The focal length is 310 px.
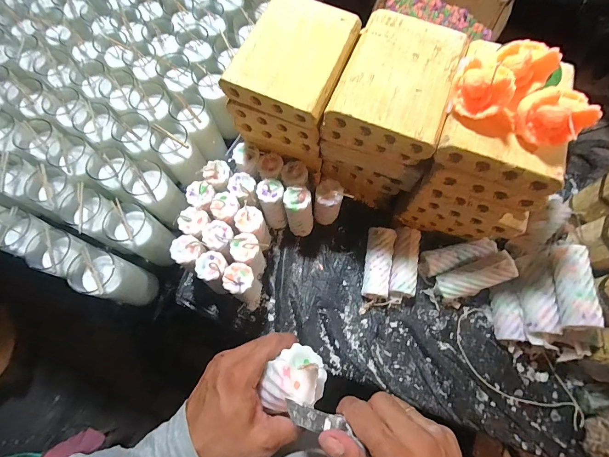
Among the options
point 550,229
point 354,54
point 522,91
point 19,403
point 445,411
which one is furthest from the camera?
point 19,403

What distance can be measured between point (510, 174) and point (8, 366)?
5.100 feet

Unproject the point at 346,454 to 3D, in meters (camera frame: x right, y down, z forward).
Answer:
(0.032, 0.175, 0.242)

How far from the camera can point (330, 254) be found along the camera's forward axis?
2.229 ft

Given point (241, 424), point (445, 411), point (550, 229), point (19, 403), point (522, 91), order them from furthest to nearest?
point (19, 403) → point (550, 229) → point (445, 411) → point (522, 91) → point (241, 424)

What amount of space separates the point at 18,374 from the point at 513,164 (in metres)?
1.619

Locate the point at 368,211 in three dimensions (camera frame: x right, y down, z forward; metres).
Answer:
(0.147, -0.039, 0.718)

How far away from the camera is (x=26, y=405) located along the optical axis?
1165 millimetres

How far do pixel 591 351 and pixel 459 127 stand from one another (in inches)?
17.99

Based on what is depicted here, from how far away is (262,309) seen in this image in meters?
0.636

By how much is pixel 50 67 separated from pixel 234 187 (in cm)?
51.4

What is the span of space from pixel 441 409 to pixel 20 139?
3.112 feet

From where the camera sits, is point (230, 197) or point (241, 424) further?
point (230, 197)

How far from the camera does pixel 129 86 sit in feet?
2.090

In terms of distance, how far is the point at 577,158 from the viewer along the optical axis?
5.194 feet

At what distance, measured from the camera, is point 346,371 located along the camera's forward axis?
589 millimetres

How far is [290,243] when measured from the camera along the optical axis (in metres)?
0.689

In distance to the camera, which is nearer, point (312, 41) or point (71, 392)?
point (312, 41)

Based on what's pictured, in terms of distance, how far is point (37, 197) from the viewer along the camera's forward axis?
570mm

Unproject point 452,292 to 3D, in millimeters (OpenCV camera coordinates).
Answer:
(285, 124, 602)

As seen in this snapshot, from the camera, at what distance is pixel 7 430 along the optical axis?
113.1 centimetres

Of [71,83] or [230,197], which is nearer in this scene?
[230,197]

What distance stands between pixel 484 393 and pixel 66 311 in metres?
1.518
